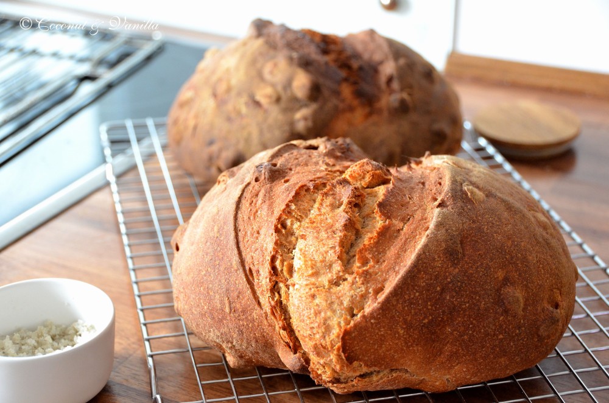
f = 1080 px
<question>How long would a straight line from the golden brown bread crust at (373, 269) to the round wooden lid at (528, 128) be?
Options: 0.410m | 0.742m</question>
<answer>0.410m</answer>
<question>The golden brown bread crust at (373, 269) is how far from the camera?
Options: 0.974m | 0.582m</question>
<answer>0.582m</answer>
<question>I'm trying to tell which is farther from the camera, the spot at (590, 210) or the spot at (125, 290).
Options: the spot at (125, 290) | the spot at (590, 210)</question>
<answer>the spot at (590, 210)</answer>
<question>Does the camera see the spot at (49, 193) from a shorter distance than the spot at (604, 101)?
Options: No | Yes</question>
<answer>Yes</answer>
<question>What's the distance from my viewpoint to the round wooden lid?
Options: 0.946m | 1.381m</question>
<answer>0.946m</answer>
